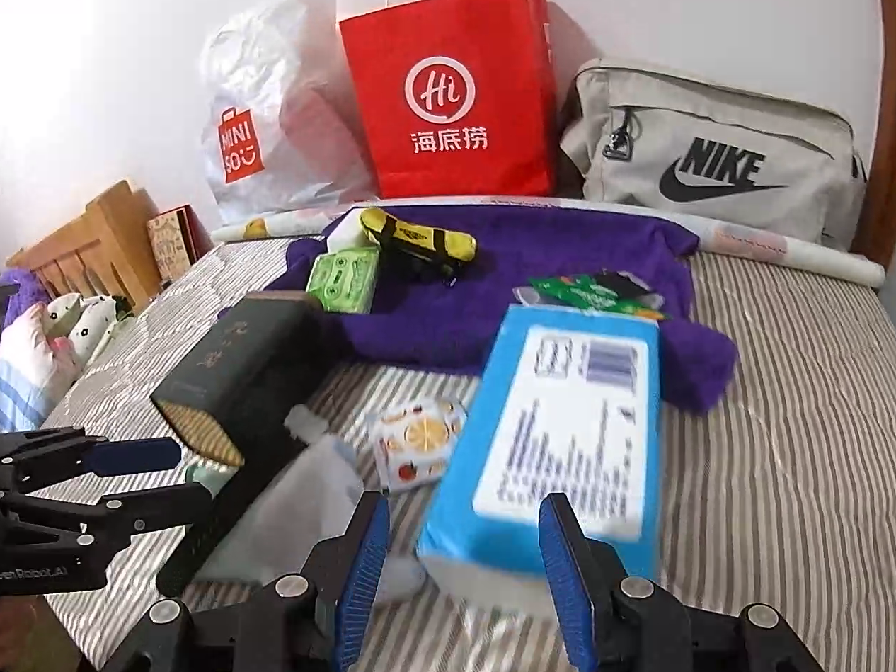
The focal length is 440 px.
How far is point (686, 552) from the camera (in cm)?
19.0
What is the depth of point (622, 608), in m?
0.072
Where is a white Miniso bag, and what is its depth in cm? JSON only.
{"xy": [263, 115], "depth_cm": 42.0}
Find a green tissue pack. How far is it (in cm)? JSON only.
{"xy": [340, 275], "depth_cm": 34.5}
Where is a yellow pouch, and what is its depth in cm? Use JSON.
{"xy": [421, 240], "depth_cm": 37.4}
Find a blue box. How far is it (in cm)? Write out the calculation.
Location: (563, 420)
Endpoints: (453, 450), (660, 475)
Span in the image = √((660 - 453)² + (475 - 450)²) = 209 px
Physical span ≈ 8.6 cm
Depth = focal length × physical span / span in the image = 440 × 8.6 / 209 = 18.1 cm
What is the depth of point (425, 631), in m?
0.182
